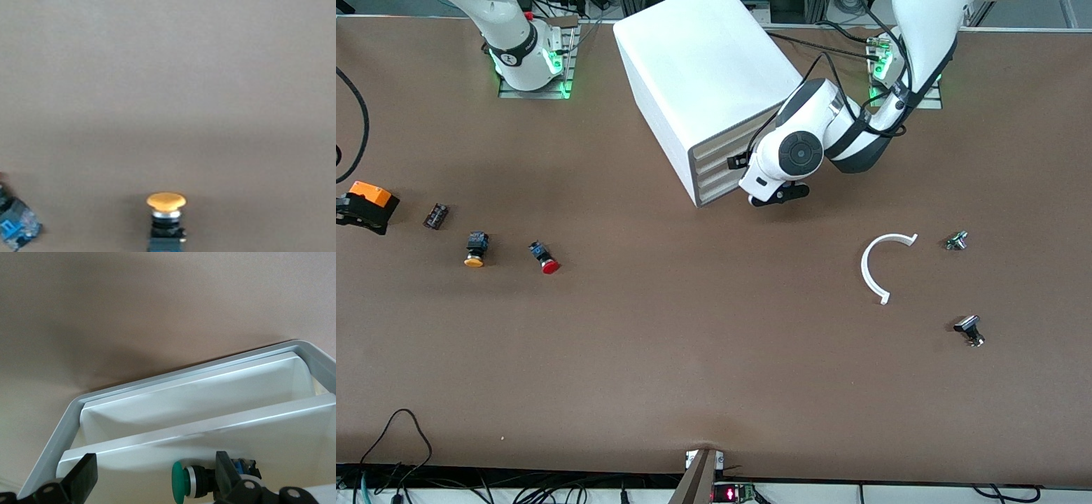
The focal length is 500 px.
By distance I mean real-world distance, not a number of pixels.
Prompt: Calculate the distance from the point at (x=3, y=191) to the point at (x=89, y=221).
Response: ~9.4 cm

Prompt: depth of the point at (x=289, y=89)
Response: ~51.9 cm

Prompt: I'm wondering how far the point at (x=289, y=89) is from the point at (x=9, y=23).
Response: ~29.2 cm

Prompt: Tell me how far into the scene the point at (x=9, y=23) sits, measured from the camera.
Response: ~50.7 cm

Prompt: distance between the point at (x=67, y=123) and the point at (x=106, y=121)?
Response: ~4.0 cm

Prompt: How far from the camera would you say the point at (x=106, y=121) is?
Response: ~52.0 cm

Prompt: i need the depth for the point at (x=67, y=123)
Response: ~52.0 cm

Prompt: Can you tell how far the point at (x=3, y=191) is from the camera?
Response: ~50.3 cm

